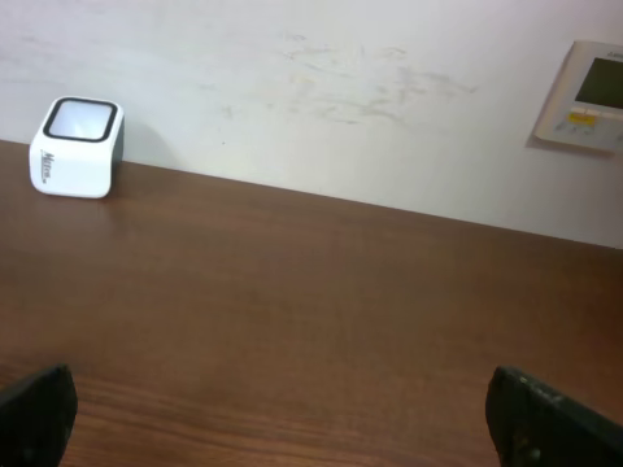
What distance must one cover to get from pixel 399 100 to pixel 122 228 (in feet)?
1.252

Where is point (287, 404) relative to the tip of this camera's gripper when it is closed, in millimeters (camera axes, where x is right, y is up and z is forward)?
(-10, -86, 202)

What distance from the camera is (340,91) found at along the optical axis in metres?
0.557

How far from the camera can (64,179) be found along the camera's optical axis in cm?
46.8

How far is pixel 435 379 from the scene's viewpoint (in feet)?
1.147

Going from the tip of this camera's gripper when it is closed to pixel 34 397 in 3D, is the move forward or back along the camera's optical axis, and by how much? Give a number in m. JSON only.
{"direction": "back", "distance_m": 0.018}

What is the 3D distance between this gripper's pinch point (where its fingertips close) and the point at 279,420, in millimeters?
211

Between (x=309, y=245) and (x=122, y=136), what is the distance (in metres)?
0.290

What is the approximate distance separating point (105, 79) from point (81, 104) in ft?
0.194

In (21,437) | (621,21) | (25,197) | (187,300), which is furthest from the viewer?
(621,21)

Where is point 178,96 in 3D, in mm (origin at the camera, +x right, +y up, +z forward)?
(-182, 186, 559)

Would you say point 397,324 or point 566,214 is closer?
point 397,324

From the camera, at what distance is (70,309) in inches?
12.93

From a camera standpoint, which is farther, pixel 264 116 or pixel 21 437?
pixel 264 116

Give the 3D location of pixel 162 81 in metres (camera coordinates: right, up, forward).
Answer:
(-0.200, 0.205, 0.549)

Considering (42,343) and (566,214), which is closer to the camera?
(42,343)

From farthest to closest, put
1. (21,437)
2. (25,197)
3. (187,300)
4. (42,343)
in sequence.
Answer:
(25,197)
(187,300)
(42,343)
(21,437)

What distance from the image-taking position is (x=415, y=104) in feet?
1.857

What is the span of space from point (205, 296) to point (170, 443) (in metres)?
0.147

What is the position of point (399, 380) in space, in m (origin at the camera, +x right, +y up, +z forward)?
(0.068, -0.117, 0.339)

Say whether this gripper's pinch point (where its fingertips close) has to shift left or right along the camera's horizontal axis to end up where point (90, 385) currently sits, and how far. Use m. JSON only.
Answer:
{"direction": "left", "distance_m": 0.142}

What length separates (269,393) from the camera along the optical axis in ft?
0.988

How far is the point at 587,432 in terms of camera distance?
69 millimetres

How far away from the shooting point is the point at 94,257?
39.2 cm

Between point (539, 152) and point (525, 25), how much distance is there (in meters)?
0.169

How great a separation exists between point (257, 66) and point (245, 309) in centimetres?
33.0

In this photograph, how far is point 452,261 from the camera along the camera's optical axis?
0.535 m
